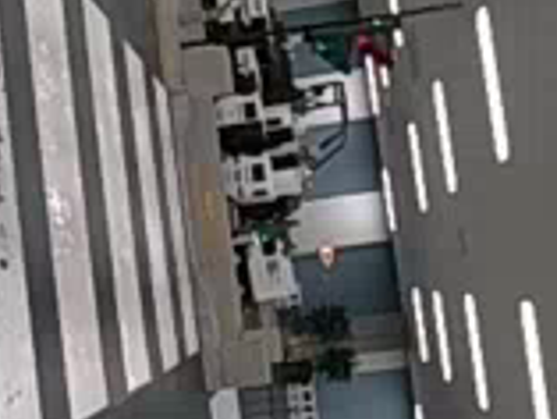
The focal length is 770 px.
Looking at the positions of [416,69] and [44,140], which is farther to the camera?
[416,69]

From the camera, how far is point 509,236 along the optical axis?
22.242ft

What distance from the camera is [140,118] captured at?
5.320 metres

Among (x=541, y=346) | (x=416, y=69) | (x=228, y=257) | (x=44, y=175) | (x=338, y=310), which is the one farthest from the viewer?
(x=338, y=310)

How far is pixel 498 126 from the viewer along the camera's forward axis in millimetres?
6602

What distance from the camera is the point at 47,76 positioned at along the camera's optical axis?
340.2 cm

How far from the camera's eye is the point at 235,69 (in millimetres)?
9218

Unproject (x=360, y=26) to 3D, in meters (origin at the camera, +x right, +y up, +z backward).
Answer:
(0.649, 1.514, -6.637)

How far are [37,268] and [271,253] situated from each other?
6659mm

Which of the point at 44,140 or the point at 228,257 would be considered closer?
the point at 44,140

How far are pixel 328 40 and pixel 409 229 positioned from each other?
6631 millimetres

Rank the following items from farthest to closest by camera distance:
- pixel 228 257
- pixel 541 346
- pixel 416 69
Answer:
pixel 416 69 → pixel 228 257 → pixel 541 346

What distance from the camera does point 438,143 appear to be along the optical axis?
9410 mm

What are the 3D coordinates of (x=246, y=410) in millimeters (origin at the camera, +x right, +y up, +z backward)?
(-408, -2456, -9358)

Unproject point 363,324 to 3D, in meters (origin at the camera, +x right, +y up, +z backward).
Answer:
(1.640, -2.318, -15.675)

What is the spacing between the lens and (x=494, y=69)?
6552 mm

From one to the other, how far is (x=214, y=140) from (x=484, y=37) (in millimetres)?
2745

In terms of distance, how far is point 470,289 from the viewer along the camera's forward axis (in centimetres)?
863.3

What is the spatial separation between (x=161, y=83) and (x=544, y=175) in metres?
3.020

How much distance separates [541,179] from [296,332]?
1041.5 cm

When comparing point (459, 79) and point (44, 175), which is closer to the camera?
point (44, 175)

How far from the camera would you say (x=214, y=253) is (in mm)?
7292

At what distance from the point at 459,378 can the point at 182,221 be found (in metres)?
5.034
